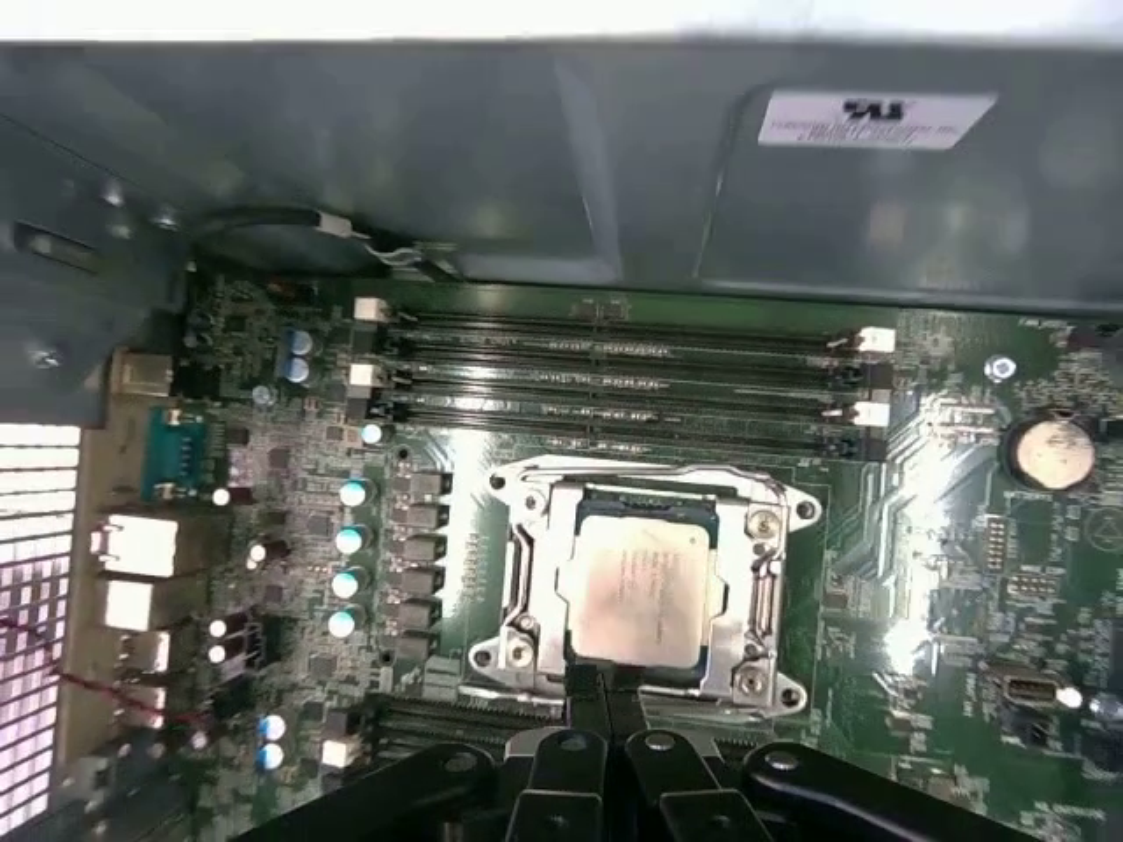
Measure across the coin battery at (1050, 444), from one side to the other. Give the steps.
Physical size ≈ 2.0 cm
Opposite edges: (1050, 420), (1050, 490)
Size in the image = 490 - 420 = 70 px
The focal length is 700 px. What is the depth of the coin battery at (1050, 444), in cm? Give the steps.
Depth = focal length * physical size / size in the image = 700 * 2.0 / 70 = 20.0 cm
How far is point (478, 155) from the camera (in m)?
0.133
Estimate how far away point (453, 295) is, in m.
0.224
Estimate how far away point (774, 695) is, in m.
0.206
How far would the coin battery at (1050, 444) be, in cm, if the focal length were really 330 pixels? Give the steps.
Depth = focal length * physical size / size in the image = 330 * 2.0 / 70 = 9.4 cm
